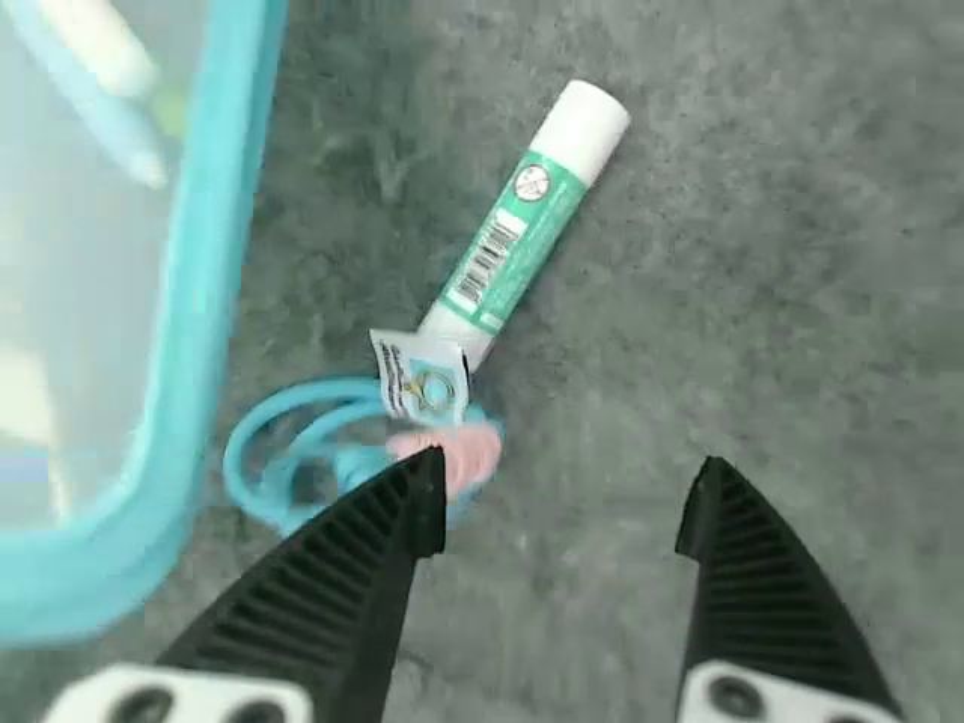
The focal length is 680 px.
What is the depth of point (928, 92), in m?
0.206
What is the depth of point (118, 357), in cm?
20.3
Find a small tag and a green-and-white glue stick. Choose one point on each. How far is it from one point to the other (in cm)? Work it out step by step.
Small tag: pixel (424, 369), depth ≈ 19.2 cm
Green-and-white glue stick: pixel (577, 139), depth ≈ 18.6 cm
Offset in the image plane ≈ 7.6 cm
Depth offset = 19.2 − 18.6 = 0.6 cm
Total distance = √(offset in the image plane² + depth offset²) = √(7.6² + 0.6²) = 7.6 cm
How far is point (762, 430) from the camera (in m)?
0.213
